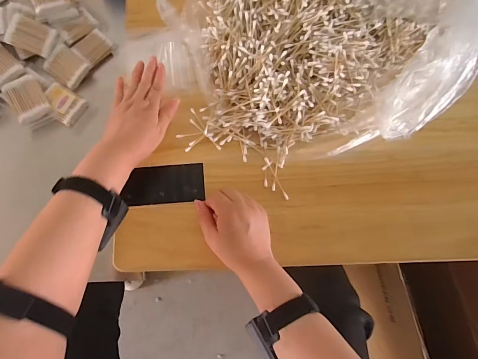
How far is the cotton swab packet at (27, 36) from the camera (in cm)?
58.5
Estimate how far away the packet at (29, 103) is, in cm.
57.5
